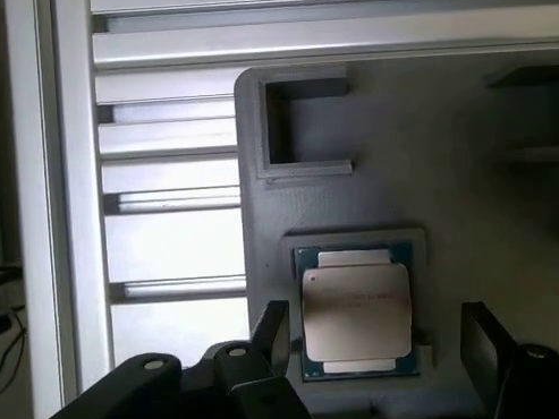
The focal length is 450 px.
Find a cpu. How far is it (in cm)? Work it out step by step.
Pixel: (354, 311)
Edge pixels: (357, 236), (364, 377)
Span in the image = sqrt((364 - 357)^2 + (377 - 236)^2) = 141 px
Physical span: about 5.7 cm
Depth = focal length * physical span / span in the image = 450 * 5.7 / 141 = 18.2 cm
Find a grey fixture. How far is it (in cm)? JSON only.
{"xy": [457, 221], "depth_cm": 18.9}
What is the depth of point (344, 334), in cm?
17.4
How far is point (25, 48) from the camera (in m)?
0.192
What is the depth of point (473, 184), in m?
0.189
